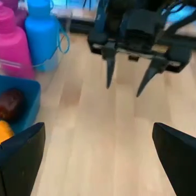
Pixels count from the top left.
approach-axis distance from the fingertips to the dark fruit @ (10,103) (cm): 25.0
